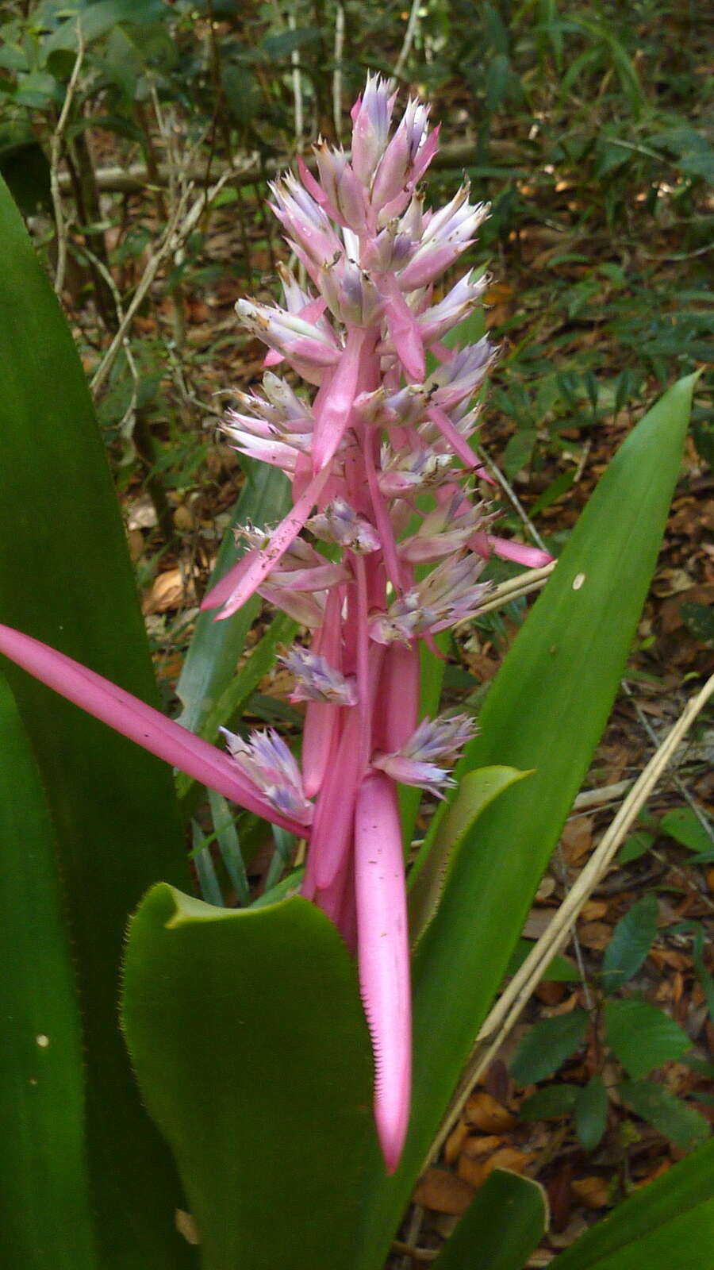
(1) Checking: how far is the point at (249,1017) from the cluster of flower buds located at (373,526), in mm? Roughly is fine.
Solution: 148 mm
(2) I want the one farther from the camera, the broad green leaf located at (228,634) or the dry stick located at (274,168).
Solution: the dry stick
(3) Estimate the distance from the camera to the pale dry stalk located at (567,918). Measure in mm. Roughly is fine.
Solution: 642 mm
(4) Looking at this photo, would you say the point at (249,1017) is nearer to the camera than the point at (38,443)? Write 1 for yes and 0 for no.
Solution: 1
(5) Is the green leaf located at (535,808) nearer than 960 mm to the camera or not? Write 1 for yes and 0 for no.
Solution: 1
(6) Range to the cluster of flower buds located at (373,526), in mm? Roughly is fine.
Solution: 477 mm
